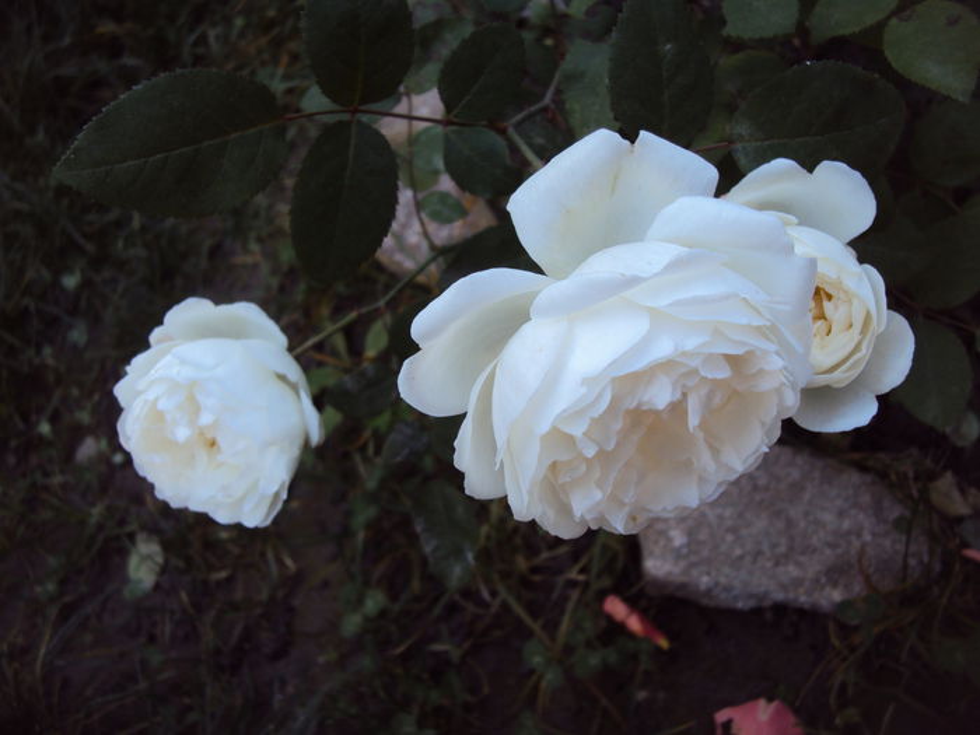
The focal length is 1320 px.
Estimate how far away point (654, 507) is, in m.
0.353
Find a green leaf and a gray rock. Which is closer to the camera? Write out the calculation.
Green leaf: at (179, 144), depth ≈ 39.1 cm
Gray rock: at (783, 539), depth ≈ 59.5 cm
Depths: 39.1 < 59.5
Answer: green leaf
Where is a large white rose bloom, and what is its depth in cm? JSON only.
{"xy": [618, 343], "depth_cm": 32.6}
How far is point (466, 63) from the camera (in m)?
0.429
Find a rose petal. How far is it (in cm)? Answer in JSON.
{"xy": [602, 195], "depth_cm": 34.7}
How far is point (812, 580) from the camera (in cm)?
58.7
